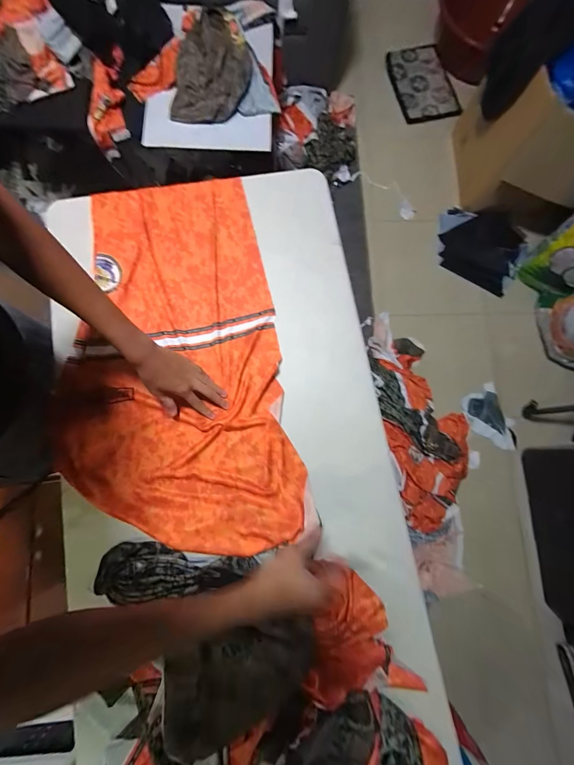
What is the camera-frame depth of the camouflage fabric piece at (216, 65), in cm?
96.9
